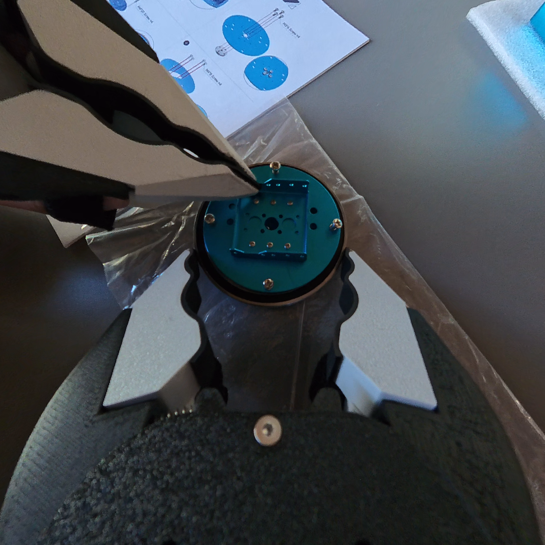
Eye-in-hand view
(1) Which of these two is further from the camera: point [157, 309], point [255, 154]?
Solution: point [255, 154]
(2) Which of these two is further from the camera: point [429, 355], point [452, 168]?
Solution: point [452, 168]
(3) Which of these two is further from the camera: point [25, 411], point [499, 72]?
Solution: point [499, 72]
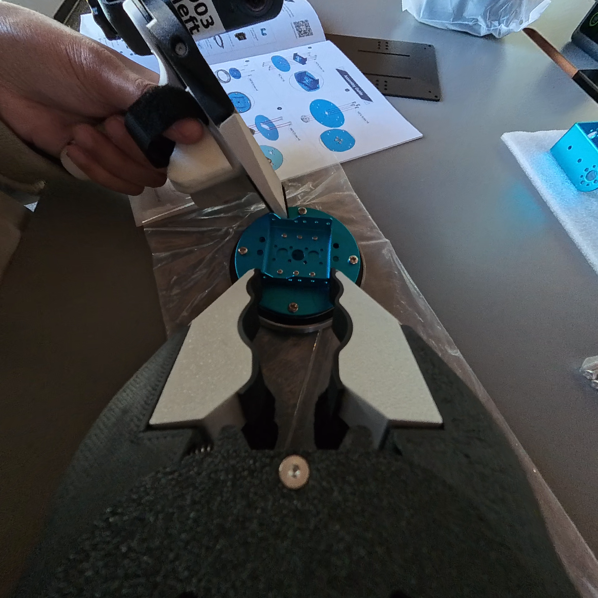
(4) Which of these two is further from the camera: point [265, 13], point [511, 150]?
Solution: point [511, 150]
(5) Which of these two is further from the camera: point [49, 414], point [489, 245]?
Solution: point [489, 245]
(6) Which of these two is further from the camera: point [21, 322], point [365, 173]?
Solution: point [365, 173]
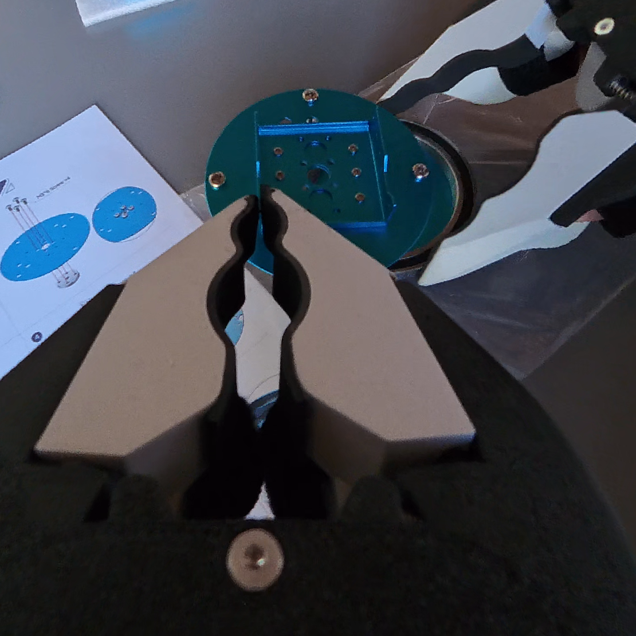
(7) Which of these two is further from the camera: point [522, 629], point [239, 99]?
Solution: point [239, 99]
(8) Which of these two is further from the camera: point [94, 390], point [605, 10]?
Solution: point [605, 10]
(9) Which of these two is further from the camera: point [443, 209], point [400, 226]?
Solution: point [443, 209]
